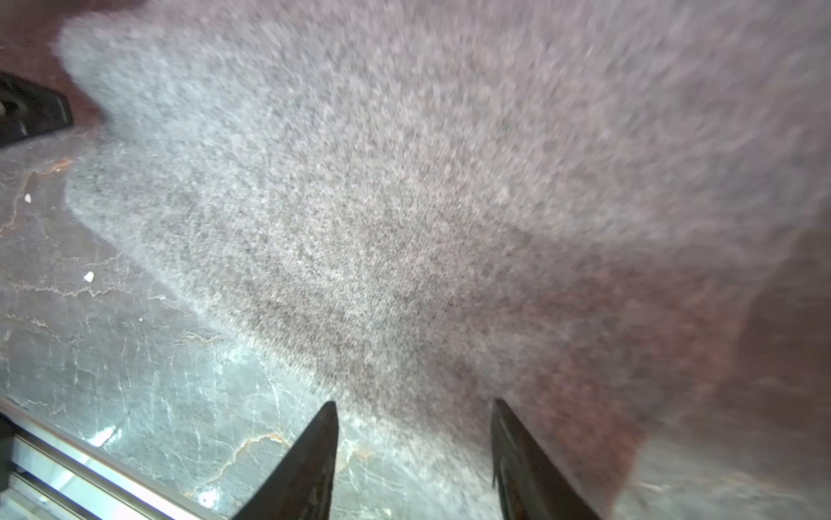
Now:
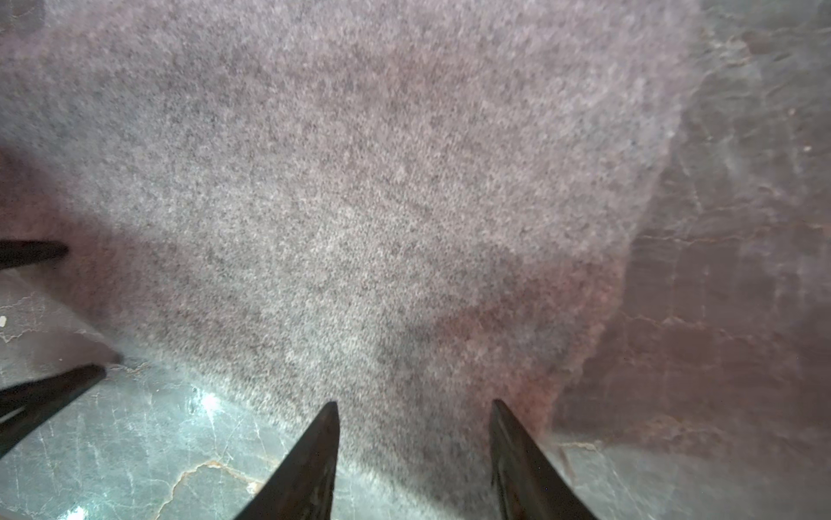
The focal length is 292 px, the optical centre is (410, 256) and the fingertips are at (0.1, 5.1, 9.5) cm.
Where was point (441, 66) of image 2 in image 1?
[562, 88]
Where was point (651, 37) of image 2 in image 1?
[816, 81]
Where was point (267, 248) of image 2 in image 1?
[357, 252]
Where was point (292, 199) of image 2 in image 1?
[386, 206]
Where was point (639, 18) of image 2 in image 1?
[805, 59]
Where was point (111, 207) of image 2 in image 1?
[203, 189]
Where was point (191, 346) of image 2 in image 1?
[281, 338]
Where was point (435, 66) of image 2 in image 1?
[555, 87]
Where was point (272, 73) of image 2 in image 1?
[377, 75]
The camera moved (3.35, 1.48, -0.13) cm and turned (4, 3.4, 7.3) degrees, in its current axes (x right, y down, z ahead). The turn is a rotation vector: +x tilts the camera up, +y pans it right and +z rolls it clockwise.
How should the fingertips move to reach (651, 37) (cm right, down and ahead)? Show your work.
In image 1: (816, 81)
Lens distortion: small
Without the rotation = (816, 81) rotated by (-4, -3.4, -7.3) degrees = (733, 76)
Shift in x = 733 − 651 = 82 px
Pixels from centre = 733 − 410 = 323 px
Depth = (focal length × move right − pixels from centre × move ahead) ÷ shift = (292 × 3.35 − 323 × (-0.13)) ÷ 82 = (978.2 − (-41.99)) ÷ 82 = 1020.19 ÷ 82 = 12.4 cm
Right of the camera ≈ 10.3 cm
Down from the camera ≈ -8.7 cm
From the fingertips = (right, down, depth) − fingertips = (10.3, -8.7, 12.4) − (0.1, 5.1, 9.5) = (10.2, -13.8, 2.9) cm
Between the fingers? no
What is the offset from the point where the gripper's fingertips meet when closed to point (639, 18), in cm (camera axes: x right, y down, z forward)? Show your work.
In image 1: (805, 59)
Lens distortion: small
Without the rotation = (805, 59) rotated by (-4, -3.4, -7.3) degrees = (721, 58)
Shift in x = 721 − 639 = 82 px
Pixels from centre = 721 − 410 = 311 px
Depth = (focal length × move right − pixels from centre × move ahead) ÷ shift = (292 × 3.35 − 311 × (-0.13)) ÷ 82 = (978.2 − (-40.43)) ÷ 82 = 1018.63 ÷ 82 = 12.4 cm
Right of the camera ≈ 9.8 cm
Down from the camera ≈ -9.5 cm
From the fingertips = (right, down, depth) − fingertips = (9.8, -9.5, 12.4) − (0.1, 5.1, 9.5) = (9.7, -14.6, 2.9) cm
Between the fingers? no
